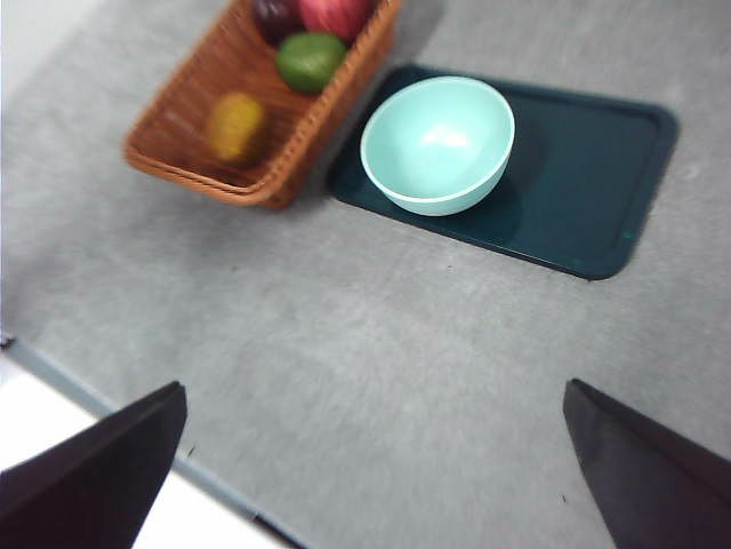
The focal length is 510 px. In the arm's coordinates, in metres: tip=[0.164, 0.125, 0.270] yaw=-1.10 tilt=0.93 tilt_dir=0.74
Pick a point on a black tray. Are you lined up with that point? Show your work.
Black tray: at (567, 206)
Going straight down, the gripper lands at: (502, 505)
Gap right in the image ~ 0.075 m
Gap up in the image ~ 0.211 m
Image right, in the arm's axes = (cos(yaw), sin(yaw)) = (cos(-1.10), sin(-1.10)) = (0.454, -0.891)
Image up, in the arm's axes = (-sin(yaw), cos(yaw)) = (0.891, 0.454)
Move = gap right * image right + gap up * image up = 0.075 * (0.454, -0.891) + 0.211 * (0.891, 0.454) = (0.222, 0.029) m
Target = tip + move = (0.164, 0.125) + (0.222, 0.029) = (0.386, 0.154) m
Distance to move = sqrt(0.222**2 + 0.029**2) = 0.224 m
Lined up (within 0.02 m)? 0.224 >= 0.02, so no
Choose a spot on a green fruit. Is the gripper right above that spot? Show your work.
Green fruit: at (311, 56)
Going straight down, the gripper lands at: (502, 505)
Gap right in the image ~ -0.123 m
Gap up in the image ~ 0.378 m
Image right, in the arm's axes = (cos(yaw), sin(yaw)) = (cos(-1.10), sin(-1.10)) = (0.454, -0.891)
Image up, in the arm's axes = (-sin(yaw), cos(yaw)) = (0.891, 0.454)
Move = gap right * image right + gap up * image up = -0.123 * (0.454, -0.891) + 0.378 * (0.891, 0.454) = (0.281, 0.281) m
Target = tip + move = (0.164, 0.125) + (0.281, 0.281) = (0.445, 0.406) m
Distance to move = sqrt(0.281**2 + 0.281**2) = 0.397 m
Lined up (within 0.02 m)? 0.397 >= 0.02, so no
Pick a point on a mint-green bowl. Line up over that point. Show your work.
Mint-green bowl: at (438, 140)
Going straight down, the gripper lands at: (502, 505)
Gap right in the image ~ -0.019 m
Gap up in the image ~ 0.289 m
Image right, in the arm's axes = (cos(yaw), sin(yaw)) = (cos(-1.10), sin(-1.10)) = (0.454, -0.891)
Image up, in the arm's axes = (-sin(yaw), cos(yaw)) = (0.891, 0.454)
Move = gap right * image right + gap up * image up = -0.019 * (0.454, -0.891) + 0.289 * (0.891, 0.454) = (0.249, 0.148) m
Target = tip + move = (0.164, 0.125) + (0.249, 0.148) = (0.413, 0.273) m
Distance to move = sqrt(0.249**2 + 0.148**2) = 0.290 m
Lined up before moving (within 0.02 m)? 0.290 >= 0.02, so no
